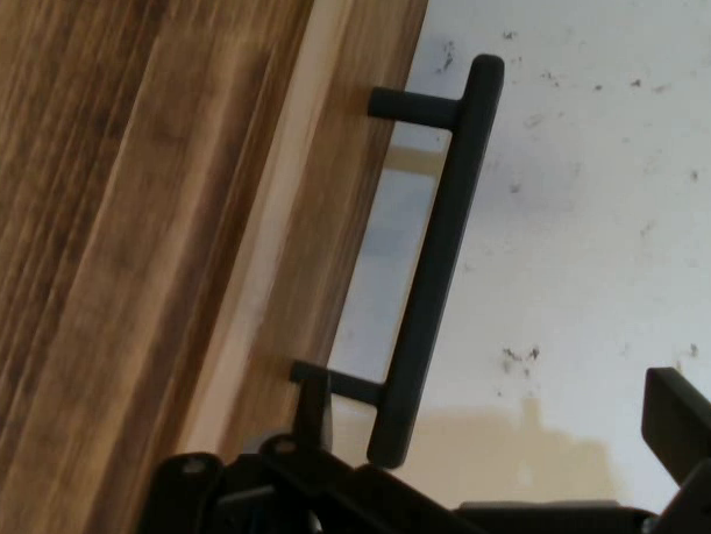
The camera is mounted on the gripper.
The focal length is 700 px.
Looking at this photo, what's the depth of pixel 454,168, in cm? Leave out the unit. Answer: 30.3
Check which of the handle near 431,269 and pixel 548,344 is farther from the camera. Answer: pixel 548,344
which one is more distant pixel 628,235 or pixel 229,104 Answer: pixel 628,235
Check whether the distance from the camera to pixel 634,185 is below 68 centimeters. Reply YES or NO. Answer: YES
